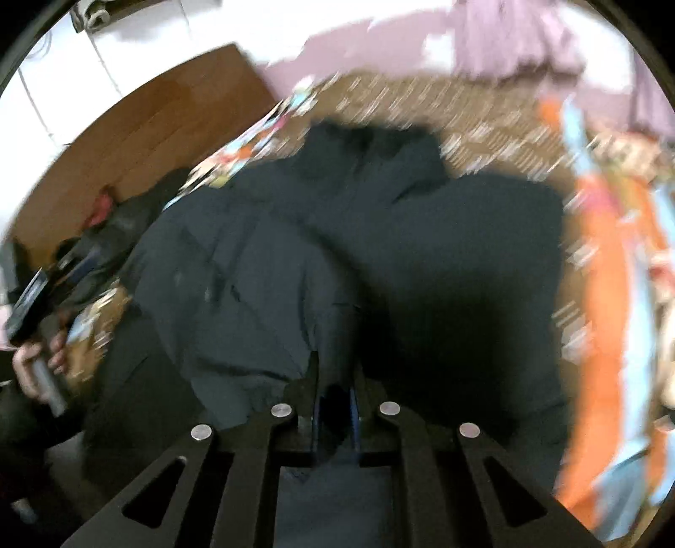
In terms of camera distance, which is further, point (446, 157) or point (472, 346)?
point (446, 157)

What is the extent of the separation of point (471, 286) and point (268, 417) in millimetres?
180

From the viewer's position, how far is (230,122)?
94.6 cm

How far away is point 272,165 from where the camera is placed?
0.379 m

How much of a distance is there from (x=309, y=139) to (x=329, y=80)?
720 mm

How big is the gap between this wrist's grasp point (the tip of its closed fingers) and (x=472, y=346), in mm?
109

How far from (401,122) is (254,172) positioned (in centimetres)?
35.2

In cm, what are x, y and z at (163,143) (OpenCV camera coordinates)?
(-68.3, -60.1, 74.0)

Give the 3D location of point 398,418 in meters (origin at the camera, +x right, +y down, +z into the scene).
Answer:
(0.021, 0.040, 0.075)

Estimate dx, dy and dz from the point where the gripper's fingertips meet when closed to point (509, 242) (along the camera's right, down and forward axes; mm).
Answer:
(159, -83, 65)

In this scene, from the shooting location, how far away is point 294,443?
0.228 ft

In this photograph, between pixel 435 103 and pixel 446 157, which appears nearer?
pixel 446 157

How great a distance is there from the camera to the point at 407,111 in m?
0.558

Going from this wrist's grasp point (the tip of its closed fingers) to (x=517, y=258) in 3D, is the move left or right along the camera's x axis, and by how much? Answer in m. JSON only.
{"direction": "right", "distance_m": 0.160}

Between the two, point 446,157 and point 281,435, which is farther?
point 446,157

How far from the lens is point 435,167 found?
0.913ft

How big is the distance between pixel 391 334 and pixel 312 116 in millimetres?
748

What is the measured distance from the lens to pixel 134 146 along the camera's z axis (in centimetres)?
64.5

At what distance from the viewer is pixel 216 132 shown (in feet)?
2.997

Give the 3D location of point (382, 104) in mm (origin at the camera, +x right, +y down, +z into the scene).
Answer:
(139, -540, 588)

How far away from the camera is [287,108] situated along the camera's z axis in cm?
81.3

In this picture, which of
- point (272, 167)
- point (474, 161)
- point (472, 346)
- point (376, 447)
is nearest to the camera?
point (376, 447)

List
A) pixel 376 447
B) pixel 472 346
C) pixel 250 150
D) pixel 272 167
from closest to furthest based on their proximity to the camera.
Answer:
pixel 376 447
pixel 472 346
pixel 272 167
pixel 250 150

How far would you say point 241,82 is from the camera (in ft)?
2.927

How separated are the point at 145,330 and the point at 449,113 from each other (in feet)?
2.493

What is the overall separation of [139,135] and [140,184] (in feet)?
0.678

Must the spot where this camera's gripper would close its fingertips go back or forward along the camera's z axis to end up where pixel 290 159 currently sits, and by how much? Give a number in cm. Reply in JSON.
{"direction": "forward", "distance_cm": 24.1}
